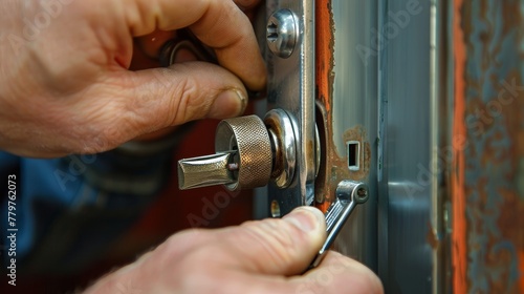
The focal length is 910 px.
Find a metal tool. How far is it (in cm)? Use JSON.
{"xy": [341, 212], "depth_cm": 36.6}
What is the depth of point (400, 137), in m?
0.362
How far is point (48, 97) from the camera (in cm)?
41.0
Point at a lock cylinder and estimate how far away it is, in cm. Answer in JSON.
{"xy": [245, 154], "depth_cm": 38.3}
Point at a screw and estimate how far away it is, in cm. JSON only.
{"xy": [282, 33], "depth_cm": 38.3}
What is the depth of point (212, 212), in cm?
52.6
